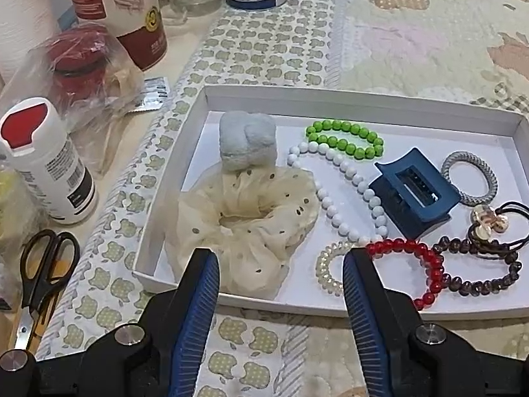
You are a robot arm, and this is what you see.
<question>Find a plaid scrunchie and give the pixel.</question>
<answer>Not in frame.</answer>
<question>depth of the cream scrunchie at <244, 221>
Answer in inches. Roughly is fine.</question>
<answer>11 inches.</answer>
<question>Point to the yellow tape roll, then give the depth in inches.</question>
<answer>Not visible.</answer>
